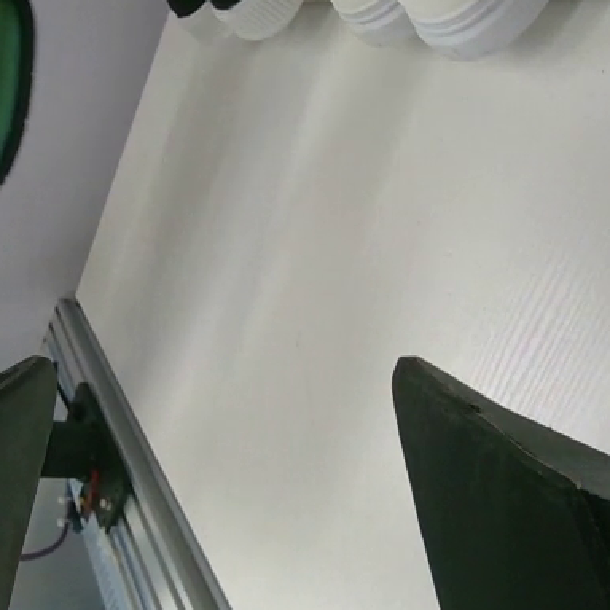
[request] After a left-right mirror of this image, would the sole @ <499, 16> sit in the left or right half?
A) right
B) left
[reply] B
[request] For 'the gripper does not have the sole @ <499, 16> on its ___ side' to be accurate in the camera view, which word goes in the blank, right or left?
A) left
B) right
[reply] A
